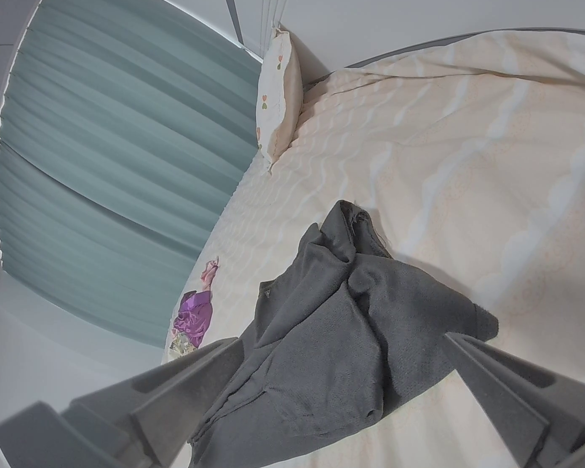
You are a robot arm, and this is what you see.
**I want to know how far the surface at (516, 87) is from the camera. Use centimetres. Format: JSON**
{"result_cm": 10.3}

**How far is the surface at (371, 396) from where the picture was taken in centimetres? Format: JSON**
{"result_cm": 10.8}

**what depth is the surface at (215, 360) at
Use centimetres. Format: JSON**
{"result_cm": 7.6}

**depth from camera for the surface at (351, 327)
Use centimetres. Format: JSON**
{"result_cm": 15.6}

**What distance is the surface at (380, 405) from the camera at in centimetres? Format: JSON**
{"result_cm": 10.3}

